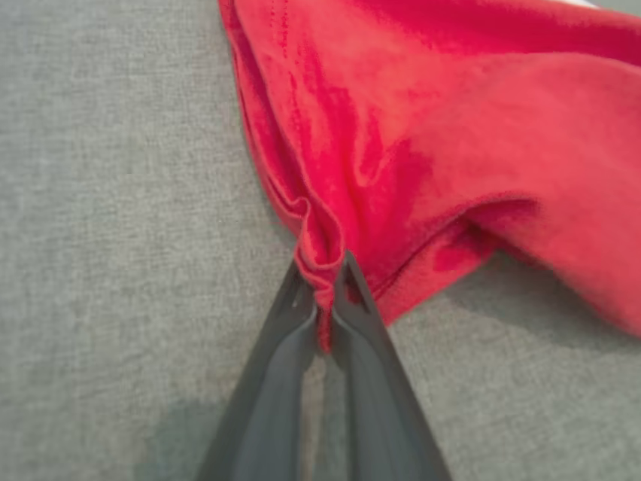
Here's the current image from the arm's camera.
What's the depth of the red cloth at 507,170 in this frame, in cm?
That's 9.2 cm.

The point at 564,357: more than 5 cm from the lens or not? (Y/N)
Y

Work out how far the red cloth at 507,170 is from the point at 79,302. Report lengths in cm.
It comes to 11.0 cm.

Any idea how far the point at 564,357 is from the point at 62,316, in cm?
Around 13.1 cm.

What is the distance between the camera and the point at 336,222, in cm?
9.4 cm, roughly.

Guess how far the point at 251,23 is from the lens. Report lengths in cm.
About 12.0 cm.

What's the distance to the point at 62,316 from the camera position, in cm?
It's roughly 8.3 cm from the lens.

When you look at this photo, can you tell me which of the two, the point at 143,95 or the point at 79,302, is positioned farther away from the camera that took it?
The point at 143,95, I'd say.

